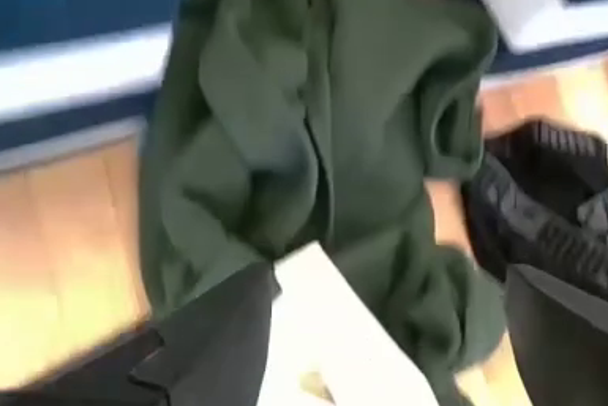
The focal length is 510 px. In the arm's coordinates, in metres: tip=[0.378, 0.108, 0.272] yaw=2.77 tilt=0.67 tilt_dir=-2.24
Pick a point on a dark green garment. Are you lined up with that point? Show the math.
Dark green garment: pixel (318, 112)
Spot straight below the gripper: (287, 322)
Error right in the image ≈ 0.015 m
Error up in the image ≈ 0.129 m
Image right, in the arm's axes = (cos(yaw), sin(yaw)) = (cos(2.77), sin(2.77)) = (-0.932, 0.363)
Image up, in the arm's axes = (-sin(yaw), cos(yaw)) = (-0.363, -0.932)
Move = error right × image right + error up × image up = 0.015 × (-0.932, 0.363) + 0.129 × (-0.363, -0.932) = (-0.061, -0.115) m
Target = tip + move = (0.378, 0.108) + (-0.061, -0.115) = (0.317, -0.007) m
Distance to move = √((-0.061)² + (-0.115)²) = 0.130 m
Lined up (within 0.02 m)? 0.130 ≥ 0.02, so no
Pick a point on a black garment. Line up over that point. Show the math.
Black garment: pixel (602, 201)
Spot straight below the gripper: (287, 322)
Error right in the image ≈ 0.289 m
Error up in the image ≈ 0.114 m
Image right, in the arm's axes = (cos(yaw), sin(yaw)) = (cos(2.77), sin(2.77)) = (-0.932, 0.363)
Image up, in the arm's axes = (-sin(yaw), cos(yaw)) = (-0.363, -0.932)
Move = error right × image right + error up × image up = 0.289 × (-0.932, 0.363) + 0.114 × (-0.363, -0.932) = (-0.311, -0.001) m
Target = tip + move = (0.378, 0.108) + (-0.311, -0.001) = (0.067, 0.107) m
Distance to move = √((-0.311)² + (-0.001)²) = 0.311 m
Lined up already (within 0.02 m)? 0.311 ≥ 0.02, so no
